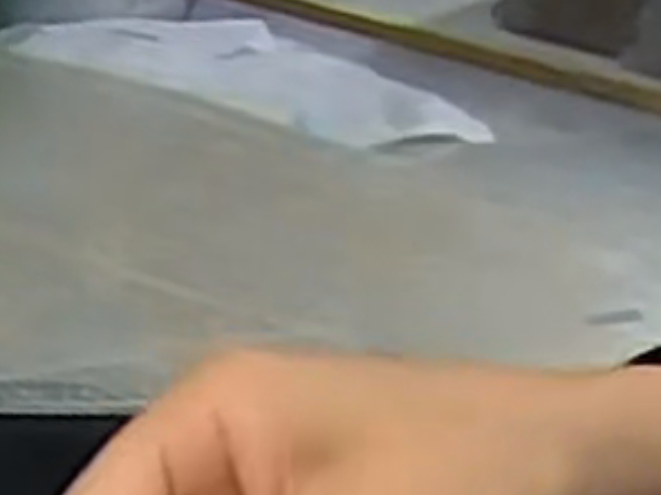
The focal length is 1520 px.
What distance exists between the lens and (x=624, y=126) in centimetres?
69.3

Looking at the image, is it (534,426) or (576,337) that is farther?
(576,337)

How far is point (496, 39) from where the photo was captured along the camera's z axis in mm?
780

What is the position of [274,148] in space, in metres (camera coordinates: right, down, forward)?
(-0.022, -0.040, 0.614)

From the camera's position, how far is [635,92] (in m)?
0.725

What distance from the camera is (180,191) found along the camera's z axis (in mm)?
575

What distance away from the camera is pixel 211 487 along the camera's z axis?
295mm

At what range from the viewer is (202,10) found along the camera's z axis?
2.524 ft

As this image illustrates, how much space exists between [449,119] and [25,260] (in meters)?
0.214

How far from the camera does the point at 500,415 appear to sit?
297 millimetres

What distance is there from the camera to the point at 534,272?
0.547 metres

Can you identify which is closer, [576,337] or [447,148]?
[576,337]

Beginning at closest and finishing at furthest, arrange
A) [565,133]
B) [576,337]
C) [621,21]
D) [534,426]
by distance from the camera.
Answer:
[534,426]
[576,337]
[565,133]
[621,21]

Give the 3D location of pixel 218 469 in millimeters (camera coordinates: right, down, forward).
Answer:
(-22, 43, 294)

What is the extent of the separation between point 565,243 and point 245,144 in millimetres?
133

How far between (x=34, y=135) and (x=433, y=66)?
0.698ft

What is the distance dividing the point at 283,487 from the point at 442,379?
3.9 cm

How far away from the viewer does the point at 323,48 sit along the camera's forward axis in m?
0.752

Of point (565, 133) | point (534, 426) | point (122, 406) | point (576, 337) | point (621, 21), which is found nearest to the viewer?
point (534, 426)

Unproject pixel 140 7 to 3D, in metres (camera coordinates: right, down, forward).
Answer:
(-0.091, -0.115, 0.722)

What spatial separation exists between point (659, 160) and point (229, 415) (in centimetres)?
40.5

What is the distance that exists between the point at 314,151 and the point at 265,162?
0.023 metres

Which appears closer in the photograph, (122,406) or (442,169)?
(122,406)
